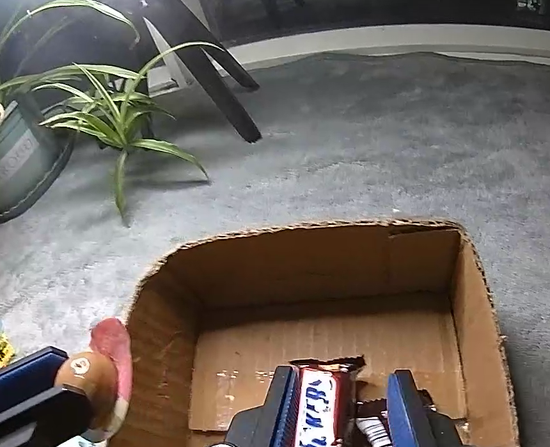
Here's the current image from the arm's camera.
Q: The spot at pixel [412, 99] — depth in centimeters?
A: 33.6
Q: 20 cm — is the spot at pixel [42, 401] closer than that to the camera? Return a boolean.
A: true
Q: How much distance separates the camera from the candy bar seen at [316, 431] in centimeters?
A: 15.5
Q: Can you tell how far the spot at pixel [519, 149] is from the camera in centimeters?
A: 26.6
